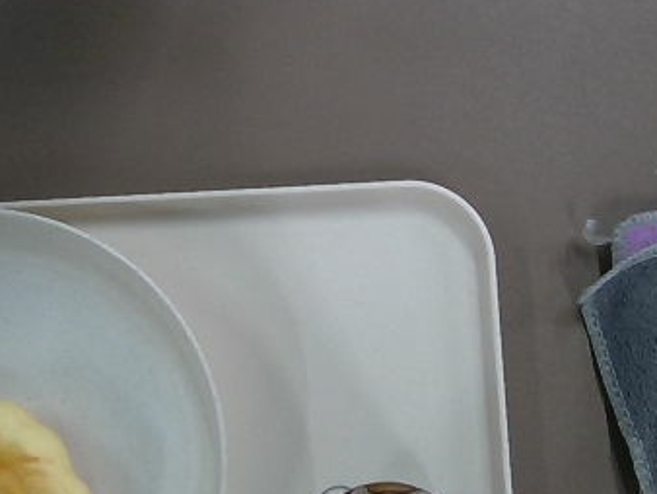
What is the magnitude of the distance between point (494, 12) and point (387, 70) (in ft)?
0.173

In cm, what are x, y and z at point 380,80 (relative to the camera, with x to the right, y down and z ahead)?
(2.2, -7.1, 38.6)

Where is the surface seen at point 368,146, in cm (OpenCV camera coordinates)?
(1.7, -4.2, 38.2)

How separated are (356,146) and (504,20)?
84 millimetres

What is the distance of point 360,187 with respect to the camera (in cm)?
37.4

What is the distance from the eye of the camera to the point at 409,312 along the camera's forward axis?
0.371 metres

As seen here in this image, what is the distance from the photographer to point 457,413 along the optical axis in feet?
1.200

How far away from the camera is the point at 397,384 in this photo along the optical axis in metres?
0.368

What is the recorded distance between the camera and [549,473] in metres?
0.364

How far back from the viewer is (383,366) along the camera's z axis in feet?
1.211

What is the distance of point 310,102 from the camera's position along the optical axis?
386 mm

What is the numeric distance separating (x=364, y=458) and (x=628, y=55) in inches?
8.02

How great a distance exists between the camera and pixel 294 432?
367mm

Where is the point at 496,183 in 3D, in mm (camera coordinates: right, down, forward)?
(71, -27, 379)

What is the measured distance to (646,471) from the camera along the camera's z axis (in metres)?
0.350

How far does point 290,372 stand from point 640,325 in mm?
143

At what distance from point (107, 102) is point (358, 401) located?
166 mm

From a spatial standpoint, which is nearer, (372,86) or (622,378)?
(622,378)

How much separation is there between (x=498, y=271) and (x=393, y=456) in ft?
0.288
